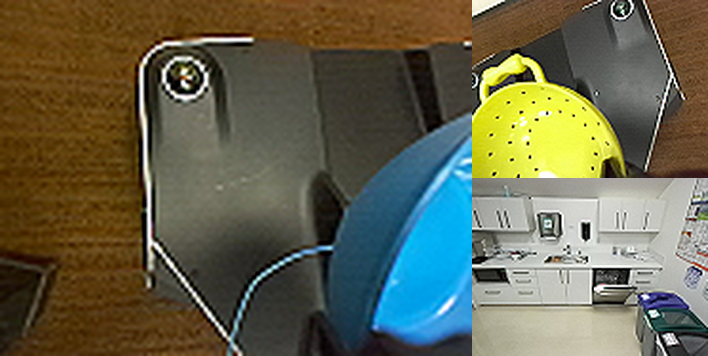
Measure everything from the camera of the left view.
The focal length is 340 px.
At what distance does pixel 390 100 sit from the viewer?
1.709ft

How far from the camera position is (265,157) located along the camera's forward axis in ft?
1.44

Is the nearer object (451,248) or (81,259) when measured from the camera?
(451,248)

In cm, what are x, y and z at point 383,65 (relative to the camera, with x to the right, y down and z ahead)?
(24.0, -18.2, 53.8)

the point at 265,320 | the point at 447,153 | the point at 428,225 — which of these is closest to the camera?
the point at 447,153

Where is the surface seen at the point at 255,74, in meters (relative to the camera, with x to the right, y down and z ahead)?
(0.026, -0.139, 0.459)

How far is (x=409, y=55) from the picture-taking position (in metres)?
0.54

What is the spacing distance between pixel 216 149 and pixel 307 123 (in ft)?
0.42

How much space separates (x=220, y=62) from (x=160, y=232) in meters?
0.23

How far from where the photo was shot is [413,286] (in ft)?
0.56

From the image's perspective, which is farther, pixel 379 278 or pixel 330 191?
pixel 330 191

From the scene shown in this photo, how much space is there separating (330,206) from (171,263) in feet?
0.67

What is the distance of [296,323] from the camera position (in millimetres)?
397

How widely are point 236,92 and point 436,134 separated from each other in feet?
1.15

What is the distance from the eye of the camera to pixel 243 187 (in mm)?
428

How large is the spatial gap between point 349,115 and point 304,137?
0.353ft

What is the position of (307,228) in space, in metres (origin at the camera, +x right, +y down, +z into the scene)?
(0.090, 0.064, 0.420)

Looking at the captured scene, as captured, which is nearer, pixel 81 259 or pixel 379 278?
pixel 379 278

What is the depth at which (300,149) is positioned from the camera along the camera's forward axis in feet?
1.46

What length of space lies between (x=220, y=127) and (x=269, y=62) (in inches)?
4.55

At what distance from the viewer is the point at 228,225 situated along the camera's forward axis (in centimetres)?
41.7

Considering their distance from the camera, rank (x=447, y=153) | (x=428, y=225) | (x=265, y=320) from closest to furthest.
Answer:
(x=447, y=153), (x=428, y=225), (x=265, y=320)

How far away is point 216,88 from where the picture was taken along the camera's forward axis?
44.7cm
